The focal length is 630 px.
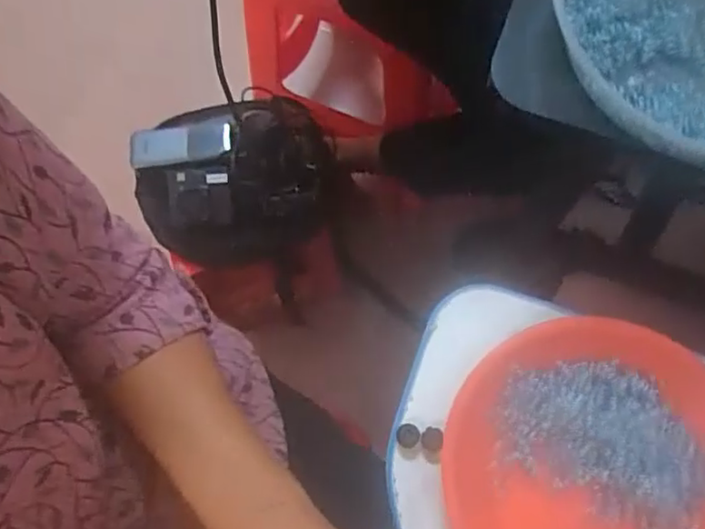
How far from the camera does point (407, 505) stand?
0.416m

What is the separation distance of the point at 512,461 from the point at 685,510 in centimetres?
10.8

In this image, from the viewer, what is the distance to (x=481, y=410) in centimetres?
42.1

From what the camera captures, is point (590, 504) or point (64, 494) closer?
point (64, 494)

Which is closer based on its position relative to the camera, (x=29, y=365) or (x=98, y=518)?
(x=29, y=365)

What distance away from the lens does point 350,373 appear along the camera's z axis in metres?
1.008

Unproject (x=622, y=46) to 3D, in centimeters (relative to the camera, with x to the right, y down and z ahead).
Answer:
(16.8, -13.5, 38.9)

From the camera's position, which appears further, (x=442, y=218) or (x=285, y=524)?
(x=442, y=218)

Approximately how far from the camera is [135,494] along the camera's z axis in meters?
0.431

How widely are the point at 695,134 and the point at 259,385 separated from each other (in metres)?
0.367

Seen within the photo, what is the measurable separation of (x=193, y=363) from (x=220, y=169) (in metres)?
0.422

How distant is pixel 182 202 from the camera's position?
2.524 ft

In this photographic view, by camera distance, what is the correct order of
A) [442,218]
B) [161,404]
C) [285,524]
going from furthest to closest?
[442,218] > [161,404] > [285,524]

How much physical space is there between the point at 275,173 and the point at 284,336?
1.112 feet

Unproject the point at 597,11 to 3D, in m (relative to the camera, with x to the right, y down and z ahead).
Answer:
(0.153, -0.158, 0.390)

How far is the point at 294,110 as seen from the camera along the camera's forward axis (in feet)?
2.771

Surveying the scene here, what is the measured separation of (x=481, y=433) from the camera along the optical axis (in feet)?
1.377

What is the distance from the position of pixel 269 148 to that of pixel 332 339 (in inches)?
14.49

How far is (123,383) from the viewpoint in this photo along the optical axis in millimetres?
385

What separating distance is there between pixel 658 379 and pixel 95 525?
0.368 metres

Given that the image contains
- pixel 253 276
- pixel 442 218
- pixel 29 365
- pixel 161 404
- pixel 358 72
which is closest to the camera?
pixel 29 365

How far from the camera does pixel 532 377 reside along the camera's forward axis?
0.418m

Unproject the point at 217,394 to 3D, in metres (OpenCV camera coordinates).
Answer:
(-0.083, 0.081, 0.387)
